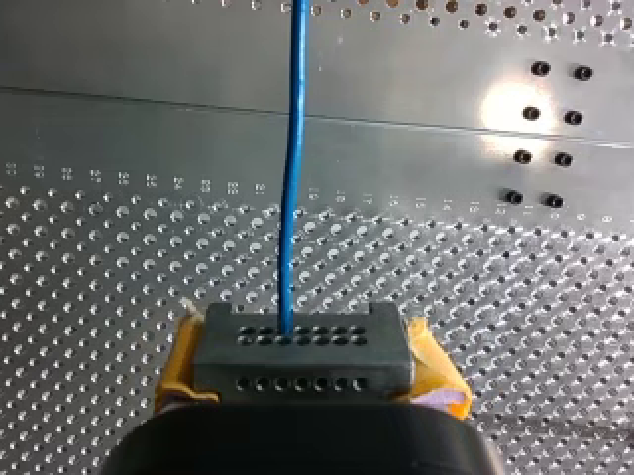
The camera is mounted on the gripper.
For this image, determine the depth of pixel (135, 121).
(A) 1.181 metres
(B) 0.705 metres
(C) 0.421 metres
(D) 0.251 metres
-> (C)
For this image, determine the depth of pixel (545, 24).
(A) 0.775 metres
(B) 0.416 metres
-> (B)
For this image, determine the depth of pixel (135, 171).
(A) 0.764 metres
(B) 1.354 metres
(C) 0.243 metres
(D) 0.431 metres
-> (D)
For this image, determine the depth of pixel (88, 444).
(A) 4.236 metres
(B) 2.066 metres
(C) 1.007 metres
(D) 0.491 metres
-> (D)
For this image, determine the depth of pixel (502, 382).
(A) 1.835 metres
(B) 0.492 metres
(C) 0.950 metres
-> (B)
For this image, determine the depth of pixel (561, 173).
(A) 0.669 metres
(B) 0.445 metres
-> (B)
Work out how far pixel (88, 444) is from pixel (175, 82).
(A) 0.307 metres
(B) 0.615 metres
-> (A)
